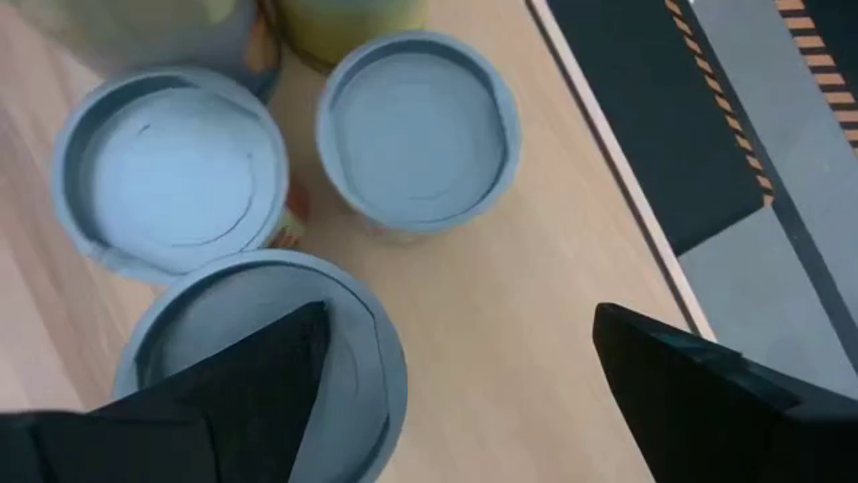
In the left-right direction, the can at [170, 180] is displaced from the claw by 8.6 cm left.
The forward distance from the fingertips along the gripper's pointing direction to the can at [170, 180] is 3.1 cm.
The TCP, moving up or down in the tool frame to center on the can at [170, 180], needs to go 2.8 cm up.
